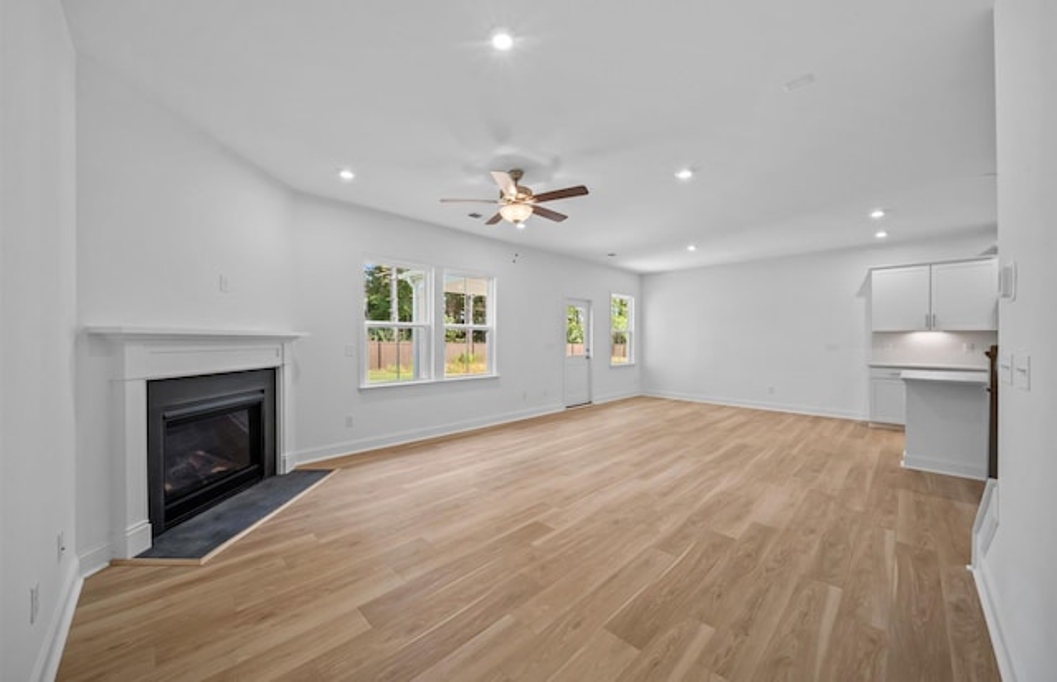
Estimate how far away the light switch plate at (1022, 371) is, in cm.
149.0
